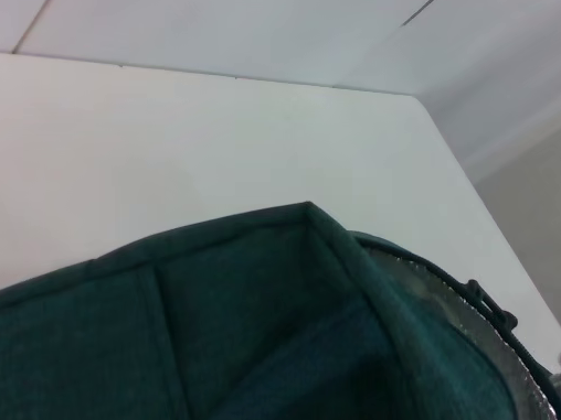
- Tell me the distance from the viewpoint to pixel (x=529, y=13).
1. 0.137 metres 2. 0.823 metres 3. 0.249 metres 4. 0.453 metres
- 2
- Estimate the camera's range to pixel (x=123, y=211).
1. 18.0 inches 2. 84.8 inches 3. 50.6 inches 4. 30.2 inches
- 1
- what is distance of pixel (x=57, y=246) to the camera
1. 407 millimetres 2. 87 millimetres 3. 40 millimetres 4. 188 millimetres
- 1
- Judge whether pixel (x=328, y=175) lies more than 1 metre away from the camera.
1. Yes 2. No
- 2
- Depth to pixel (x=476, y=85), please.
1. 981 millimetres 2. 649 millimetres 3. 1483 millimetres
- 1
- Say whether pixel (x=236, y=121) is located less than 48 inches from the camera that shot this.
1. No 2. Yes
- 2
